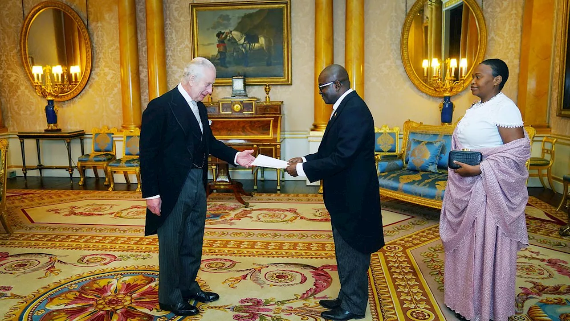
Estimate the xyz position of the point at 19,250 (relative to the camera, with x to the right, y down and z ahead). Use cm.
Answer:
(-246, 84, 397)

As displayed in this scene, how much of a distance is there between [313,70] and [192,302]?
5.21 metres

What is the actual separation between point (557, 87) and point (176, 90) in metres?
5.92

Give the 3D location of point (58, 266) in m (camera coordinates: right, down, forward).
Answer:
(-1.88, 0.88, 3.56)

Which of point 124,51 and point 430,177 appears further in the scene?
point 124,51

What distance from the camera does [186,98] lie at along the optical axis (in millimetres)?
2600

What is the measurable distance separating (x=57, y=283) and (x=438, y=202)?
367 centimetres

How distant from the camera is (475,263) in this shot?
2457mm

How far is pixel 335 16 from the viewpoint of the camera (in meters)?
7.13

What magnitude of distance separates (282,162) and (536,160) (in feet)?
15.6

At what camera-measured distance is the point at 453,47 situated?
688cm

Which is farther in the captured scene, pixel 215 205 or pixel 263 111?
pixel 263 111

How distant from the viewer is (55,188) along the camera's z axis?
22.7ft

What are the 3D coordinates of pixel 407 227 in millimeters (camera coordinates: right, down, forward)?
(1311, 714, 4594)

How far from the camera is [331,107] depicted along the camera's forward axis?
7.01 meters

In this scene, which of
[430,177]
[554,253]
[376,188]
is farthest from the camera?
[430,177]

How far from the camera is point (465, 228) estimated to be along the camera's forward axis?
2510 millimetres

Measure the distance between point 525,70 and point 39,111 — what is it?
8513mm

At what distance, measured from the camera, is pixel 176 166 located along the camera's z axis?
101 inches

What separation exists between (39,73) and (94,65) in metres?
0.98

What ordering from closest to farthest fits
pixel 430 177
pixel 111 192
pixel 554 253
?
pixel 554 253 < pixel 430 177 < pixel 111 192

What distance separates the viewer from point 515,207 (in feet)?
7.81

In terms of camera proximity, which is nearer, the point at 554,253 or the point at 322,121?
the point at 554,253
